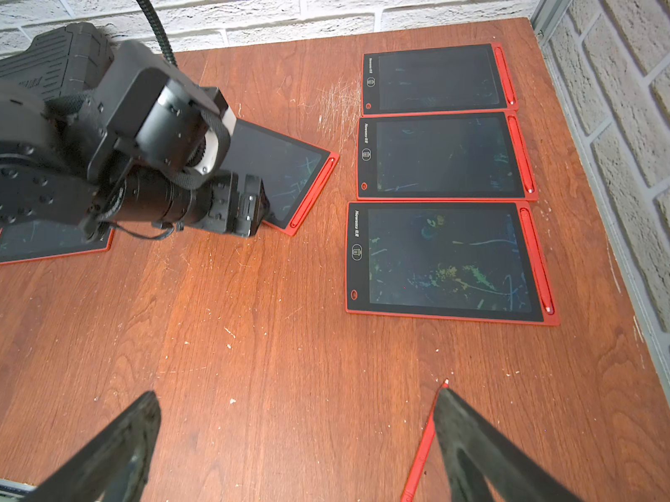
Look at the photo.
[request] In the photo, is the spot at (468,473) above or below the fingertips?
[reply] In the photo, the spot at (468,473) is below the fingertips.
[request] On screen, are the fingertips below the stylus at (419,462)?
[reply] No.
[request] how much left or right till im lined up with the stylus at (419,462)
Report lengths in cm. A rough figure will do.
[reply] Should be 11cm to the right.
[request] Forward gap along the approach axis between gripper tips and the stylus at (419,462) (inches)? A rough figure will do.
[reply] That'd be 4in.
